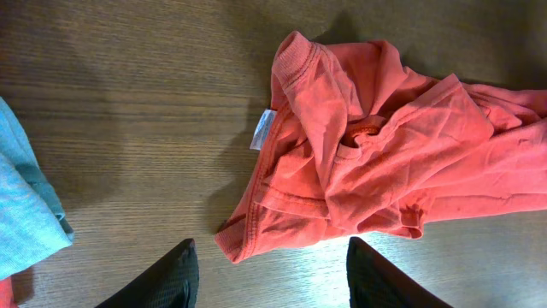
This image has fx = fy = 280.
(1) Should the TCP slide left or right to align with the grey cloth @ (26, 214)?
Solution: Left
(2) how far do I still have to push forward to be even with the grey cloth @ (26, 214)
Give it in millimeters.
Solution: About 40 mm
